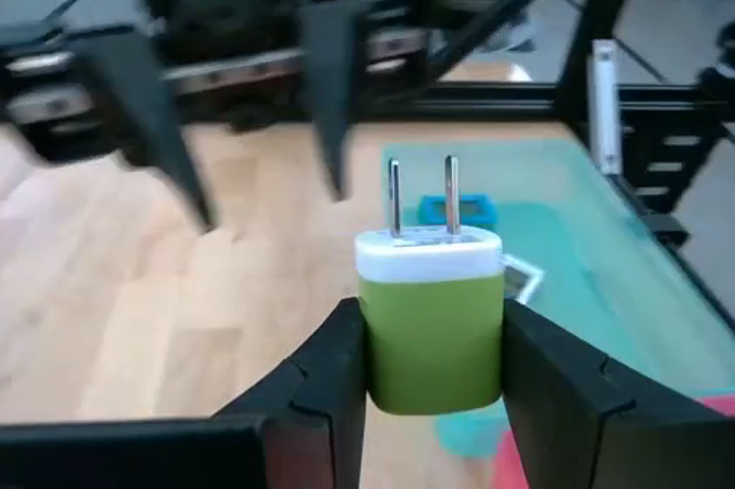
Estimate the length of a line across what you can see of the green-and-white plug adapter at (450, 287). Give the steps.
True span ≈ 2.9 cm
Edge pixels: (358, 287), (504, 287)
Span in the image = 504 - 358 = 146 px
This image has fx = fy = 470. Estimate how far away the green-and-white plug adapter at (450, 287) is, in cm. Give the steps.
Depth = focal length · true span / span in the image = 470 · 2.9 / 146 = 9.3 cm
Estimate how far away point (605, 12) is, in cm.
50.4
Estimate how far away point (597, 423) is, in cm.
6.1
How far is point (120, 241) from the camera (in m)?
0.39
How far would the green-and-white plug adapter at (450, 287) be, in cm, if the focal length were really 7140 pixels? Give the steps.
Depth = focal length · true span / span in the image = 7140 · 2.9 / 146 = 141.8 cm
